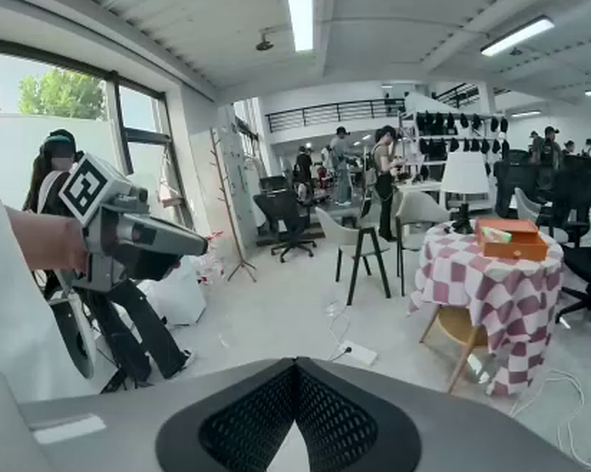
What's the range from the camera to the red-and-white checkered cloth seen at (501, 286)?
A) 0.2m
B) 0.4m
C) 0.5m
C
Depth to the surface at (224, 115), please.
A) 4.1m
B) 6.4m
A
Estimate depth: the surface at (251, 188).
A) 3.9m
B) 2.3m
A
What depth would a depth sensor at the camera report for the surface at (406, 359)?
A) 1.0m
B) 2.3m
A
